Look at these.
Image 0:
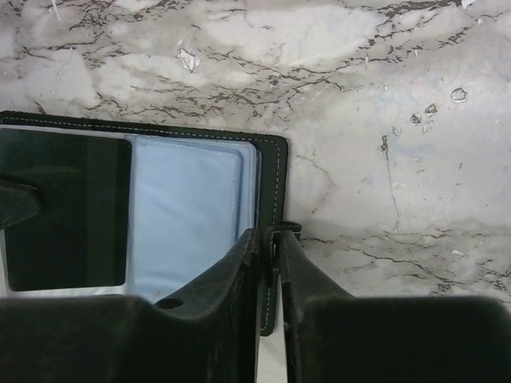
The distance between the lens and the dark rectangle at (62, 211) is 0.176 m.
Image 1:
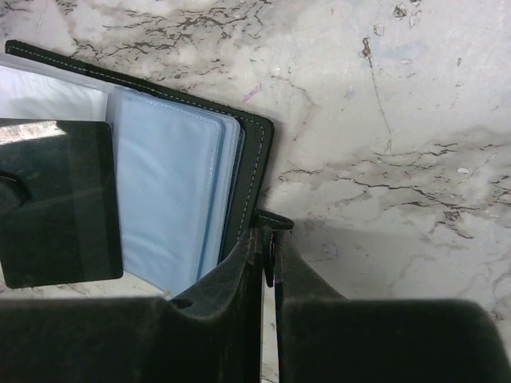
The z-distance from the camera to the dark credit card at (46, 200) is 0.172 m.
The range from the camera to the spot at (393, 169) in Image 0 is 0.148 m.
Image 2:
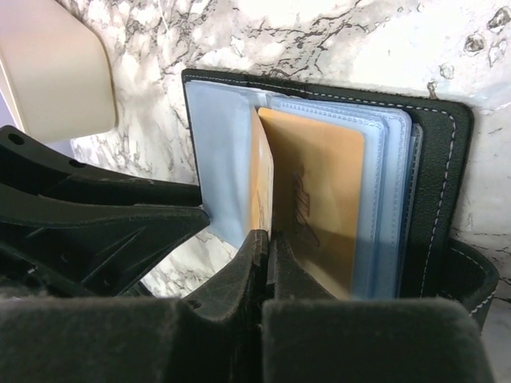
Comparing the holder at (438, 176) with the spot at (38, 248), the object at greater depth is the spot at (38, 248).
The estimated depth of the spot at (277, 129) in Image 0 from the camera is 0.160 m.
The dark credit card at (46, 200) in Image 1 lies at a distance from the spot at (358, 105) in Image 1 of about 0.150 m.
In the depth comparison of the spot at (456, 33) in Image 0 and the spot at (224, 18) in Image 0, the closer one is the spot at (456, 33) in Image 0.
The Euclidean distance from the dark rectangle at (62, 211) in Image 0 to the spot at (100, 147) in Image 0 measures 0.037 m.
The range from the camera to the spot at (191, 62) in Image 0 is 0.165 m.
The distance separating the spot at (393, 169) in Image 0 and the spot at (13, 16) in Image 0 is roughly 0.205 m.
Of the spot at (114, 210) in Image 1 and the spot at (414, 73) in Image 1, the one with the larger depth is the spot at (114, 210) in Image 1.
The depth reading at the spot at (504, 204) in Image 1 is 0.121 m.
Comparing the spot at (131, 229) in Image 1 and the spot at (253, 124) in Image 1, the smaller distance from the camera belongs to the spot at (253, 124) in Image 1.
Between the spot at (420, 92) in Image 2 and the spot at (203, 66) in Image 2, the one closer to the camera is the spot at (420, 92) in Image 2.
